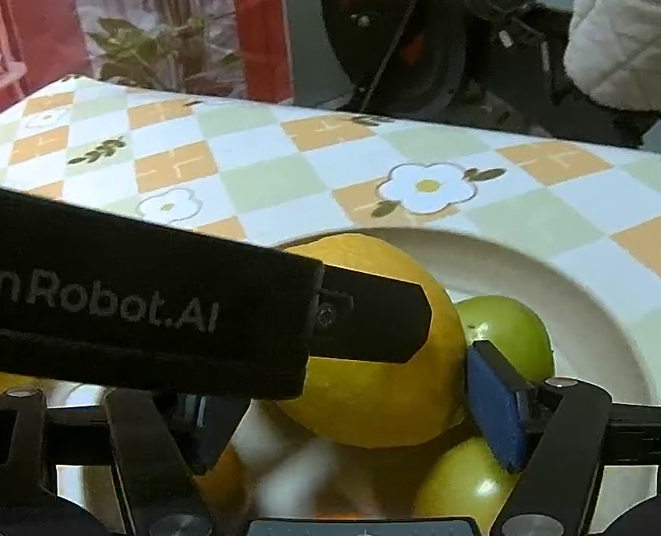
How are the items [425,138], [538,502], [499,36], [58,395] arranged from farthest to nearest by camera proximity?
1. [499,36]
2. [425,138]
3. [58,395]
4. [538,502]

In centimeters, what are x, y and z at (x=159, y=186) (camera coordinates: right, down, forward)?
(-11.2, -5.2, 37.9)

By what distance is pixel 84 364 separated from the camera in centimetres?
7.3

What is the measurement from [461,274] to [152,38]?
2.957 ft

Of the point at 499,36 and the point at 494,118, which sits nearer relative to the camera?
the point at 499,36

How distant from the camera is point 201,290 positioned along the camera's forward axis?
83 millimetres

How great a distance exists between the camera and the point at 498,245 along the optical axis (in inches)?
9.66

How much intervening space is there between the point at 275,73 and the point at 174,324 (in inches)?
44.66

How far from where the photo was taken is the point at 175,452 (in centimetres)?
7.8

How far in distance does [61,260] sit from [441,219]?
0.872ft

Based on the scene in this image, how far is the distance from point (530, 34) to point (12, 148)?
657 millimetres

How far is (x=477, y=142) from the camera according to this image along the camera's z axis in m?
0.379

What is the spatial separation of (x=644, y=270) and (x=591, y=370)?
8.7cm

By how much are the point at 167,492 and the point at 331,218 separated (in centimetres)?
26.7

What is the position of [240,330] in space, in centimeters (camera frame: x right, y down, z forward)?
(-1.4, 0.9, 8.9)

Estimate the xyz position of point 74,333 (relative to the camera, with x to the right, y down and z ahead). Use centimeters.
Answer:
(-3.2, 0.9, 7.1)

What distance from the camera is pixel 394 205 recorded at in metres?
0.333

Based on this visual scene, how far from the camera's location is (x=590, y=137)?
957mm

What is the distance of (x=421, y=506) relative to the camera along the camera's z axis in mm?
148

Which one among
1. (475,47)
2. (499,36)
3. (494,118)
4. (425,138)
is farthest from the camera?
(494,118)

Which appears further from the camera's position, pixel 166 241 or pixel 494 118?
pixel 494 118

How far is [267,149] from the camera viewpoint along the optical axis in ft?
1.322

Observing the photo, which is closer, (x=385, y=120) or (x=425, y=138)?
(x=425, y=138)
